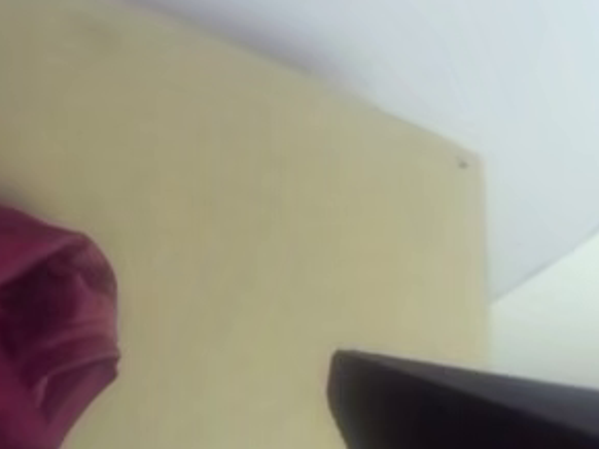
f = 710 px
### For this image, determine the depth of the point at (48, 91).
40.4 cm

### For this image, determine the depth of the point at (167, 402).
34.7 cm

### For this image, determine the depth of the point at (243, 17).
62.1 cm

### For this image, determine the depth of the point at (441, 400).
8.1 cm

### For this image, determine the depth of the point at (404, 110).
70.2 cm

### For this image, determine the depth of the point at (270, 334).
39.5 cm

